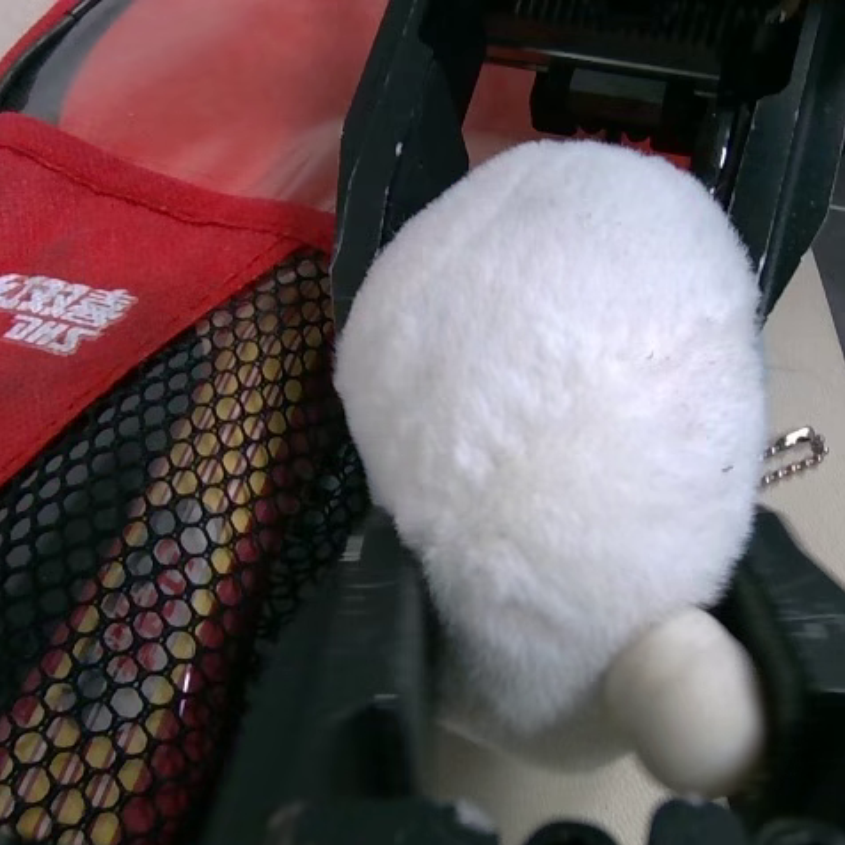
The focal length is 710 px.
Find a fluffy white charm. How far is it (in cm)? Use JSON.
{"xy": [552, 364], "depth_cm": 6.6}
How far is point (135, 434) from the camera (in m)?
0.11
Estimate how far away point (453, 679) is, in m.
0.07
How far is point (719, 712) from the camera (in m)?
0.06
